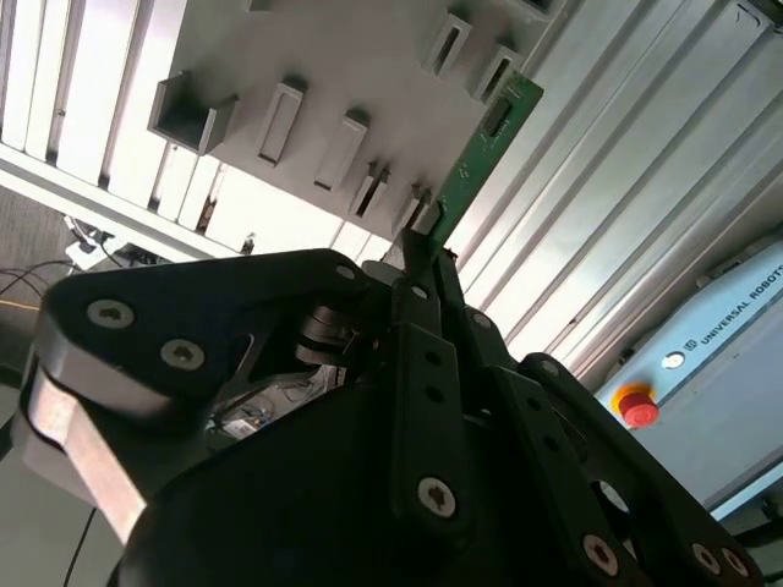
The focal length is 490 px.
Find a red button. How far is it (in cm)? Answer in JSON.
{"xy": [638, 406], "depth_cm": 39.4}
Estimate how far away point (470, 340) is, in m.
0.12
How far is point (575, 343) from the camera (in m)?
0.44
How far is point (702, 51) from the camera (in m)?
0.31
